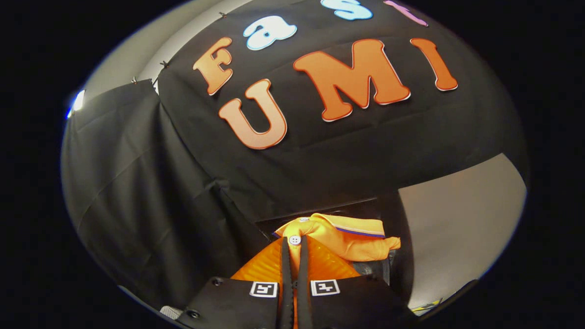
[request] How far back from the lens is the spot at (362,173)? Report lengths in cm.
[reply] roughly 66.5 centimetres
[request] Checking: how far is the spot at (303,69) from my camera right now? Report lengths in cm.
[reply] roughly 48.5 centimetres
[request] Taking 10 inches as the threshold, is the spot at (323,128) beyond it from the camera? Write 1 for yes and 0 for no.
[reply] 1
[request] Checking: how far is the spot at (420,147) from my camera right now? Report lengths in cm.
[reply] roughly 52.4 centimetres
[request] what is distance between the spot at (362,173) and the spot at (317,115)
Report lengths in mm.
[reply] roughly 351 millimetres
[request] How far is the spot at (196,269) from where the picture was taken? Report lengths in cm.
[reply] roughly 46.7 centimetres
